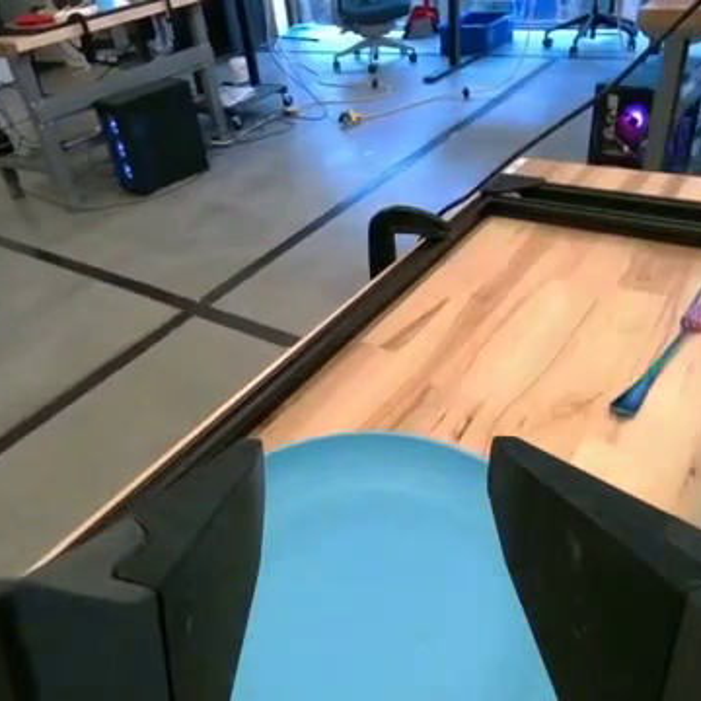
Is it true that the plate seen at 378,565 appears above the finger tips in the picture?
no
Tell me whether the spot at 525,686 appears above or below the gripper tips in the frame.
below
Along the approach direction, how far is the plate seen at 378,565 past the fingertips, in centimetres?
23.6 cm
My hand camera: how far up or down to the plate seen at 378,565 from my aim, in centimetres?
20.7 cm down
